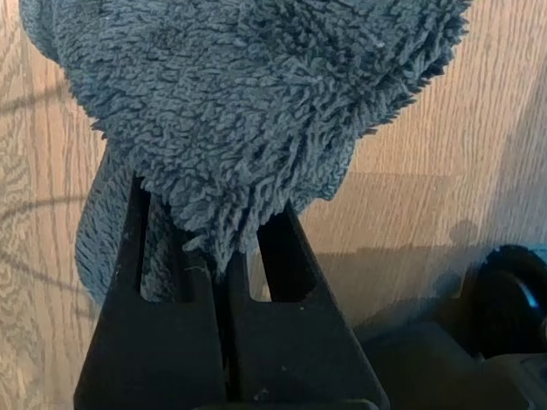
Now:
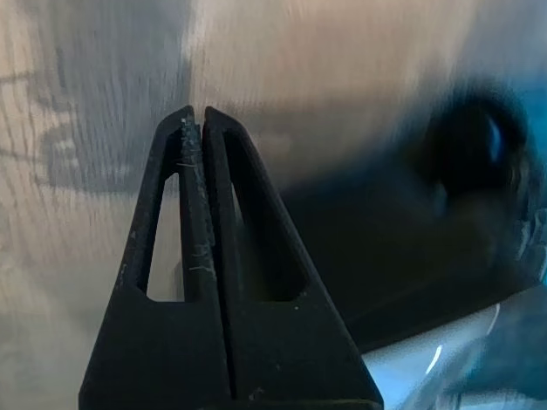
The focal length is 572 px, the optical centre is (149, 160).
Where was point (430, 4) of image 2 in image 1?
[456, 171]
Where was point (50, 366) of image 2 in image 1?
out of view
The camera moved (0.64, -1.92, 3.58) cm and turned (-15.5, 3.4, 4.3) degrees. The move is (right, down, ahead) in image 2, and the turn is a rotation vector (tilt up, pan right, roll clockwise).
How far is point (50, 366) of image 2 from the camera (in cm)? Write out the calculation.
Match in image 1: out of view, so can't triangulate
Depth ≈ 76.8 cm
